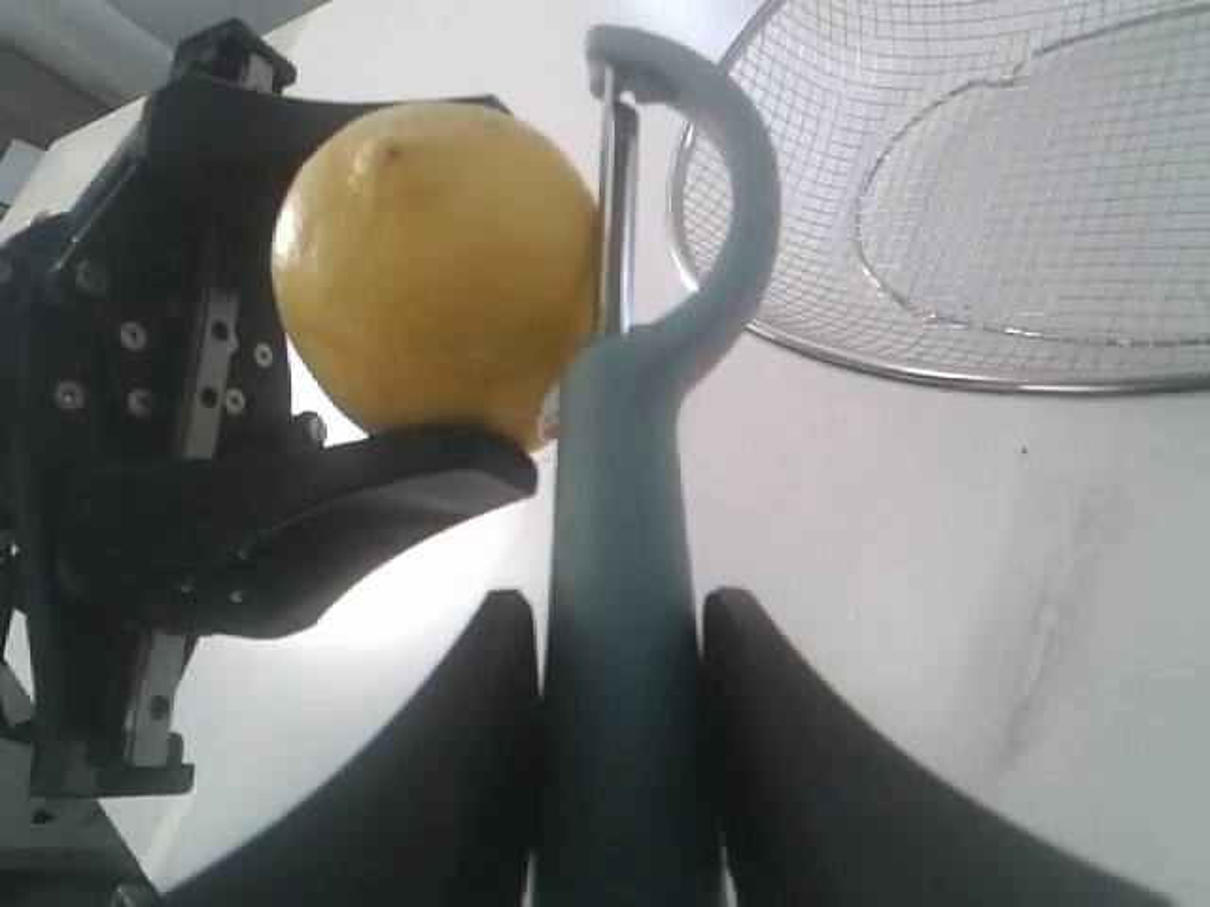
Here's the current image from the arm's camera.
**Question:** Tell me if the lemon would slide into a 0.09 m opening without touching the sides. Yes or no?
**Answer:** Yes

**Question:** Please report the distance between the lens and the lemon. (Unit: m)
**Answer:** Roughly 0.137 m from the viewpoint.

